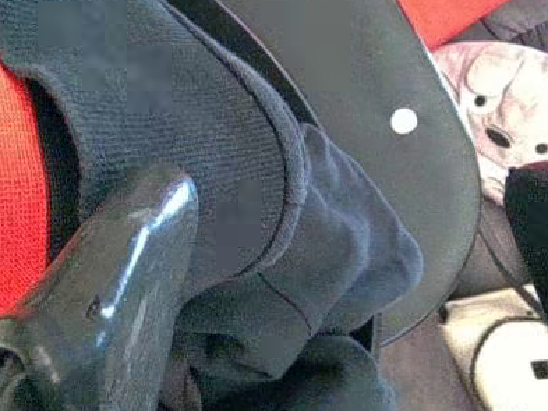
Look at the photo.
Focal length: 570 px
Along the camera's viewing axis, point (183, 77) is 16 cm out.
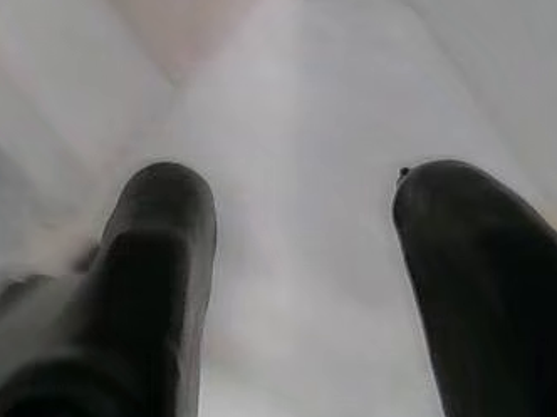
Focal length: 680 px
Along the camera's viewing axis, point (484, 119) is 64 cm out.
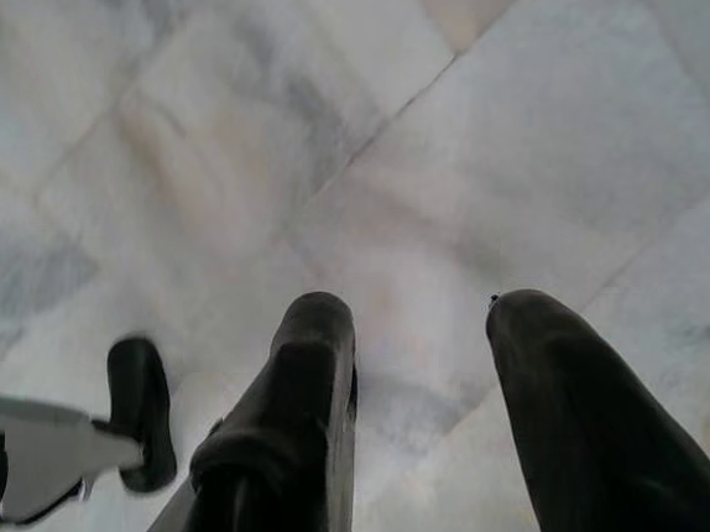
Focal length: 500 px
Along the camera's viewing axis, point (26, 392) is 62 cm out.
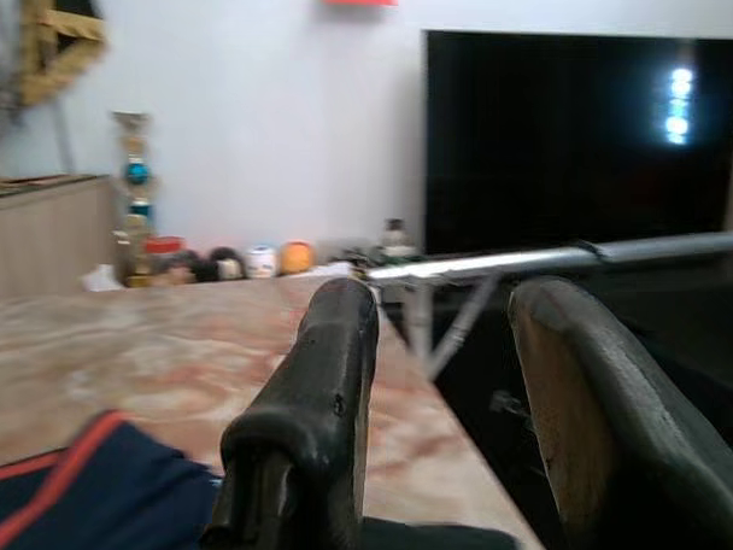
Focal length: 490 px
Along the camera's viewing axis, point (443, 521) is 27 cm out.
